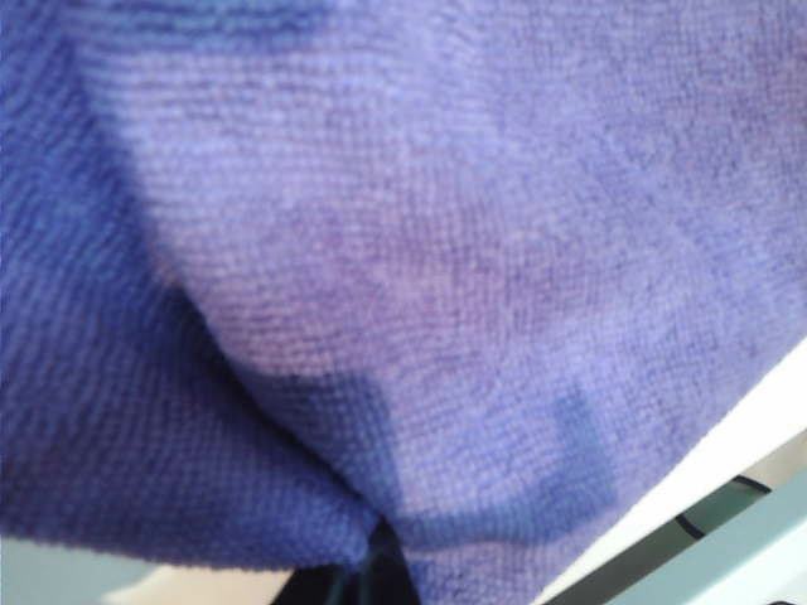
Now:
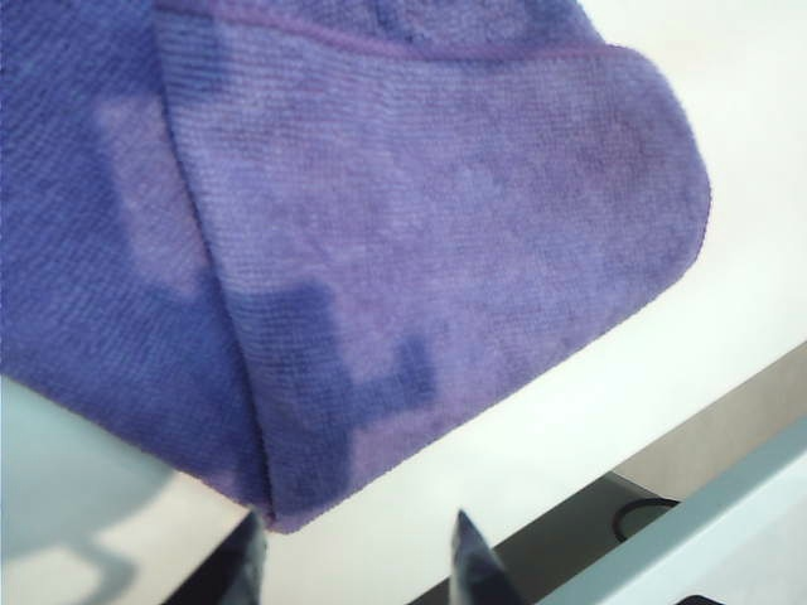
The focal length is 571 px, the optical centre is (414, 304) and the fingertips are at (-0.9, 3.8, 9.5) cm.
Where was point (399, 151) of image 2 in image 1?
[500, 113]
